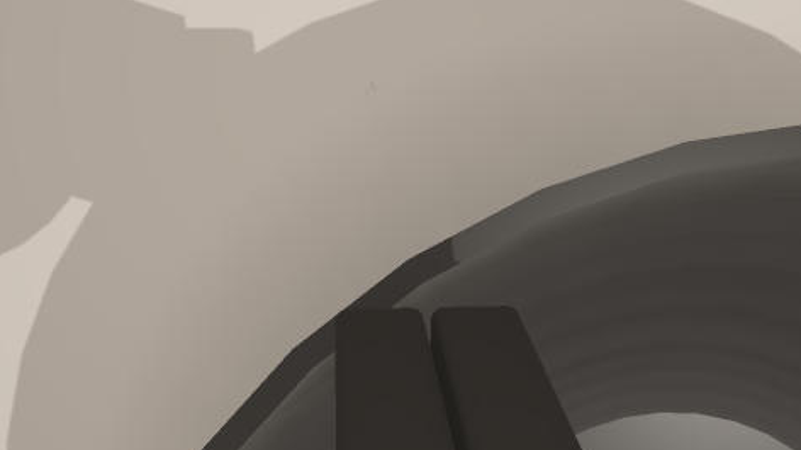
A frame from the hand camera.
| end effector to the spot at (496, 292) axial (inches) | 1.4 |
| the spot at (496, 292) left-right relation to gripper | right |
